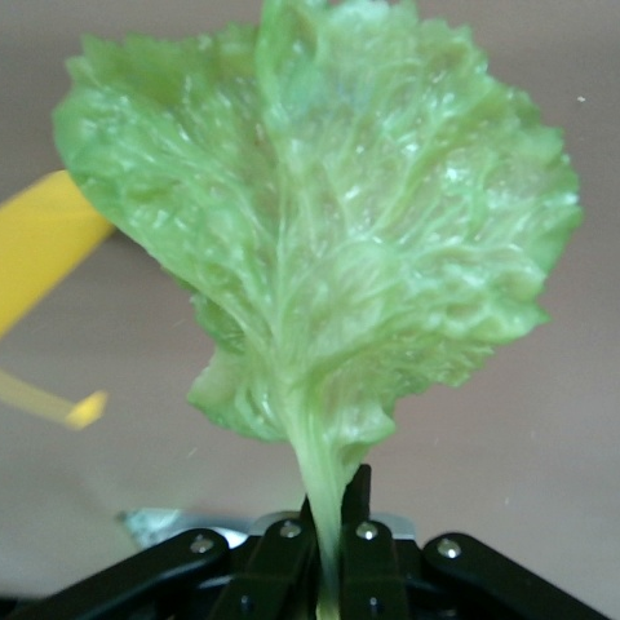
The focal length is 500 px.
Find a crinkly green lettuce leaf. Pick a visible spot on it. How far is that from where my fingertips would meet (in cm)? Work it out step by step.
Where the fingertips would meet: pixel (344, 494), depth ≈ 16.4 cm
Crinkly green lettuce leaf: pixel (358, 206), depth ≈ 11.0 cm
Ahead = object depth − fingertip depth = 11.0 − 16.4 = -5.4 cm
Right of the fingertips ≈ 0.7 cm
Down from the fingertips ≈ -8.3 cm
Distance = √(ahead² + right² + down²) = √((-5.4)² + 0.7² + (-8.3)²) = 9.9 cm
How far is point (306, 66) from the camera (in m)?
0.104
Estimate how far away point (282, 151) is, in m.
0.106
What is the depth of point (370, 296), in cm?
11.5
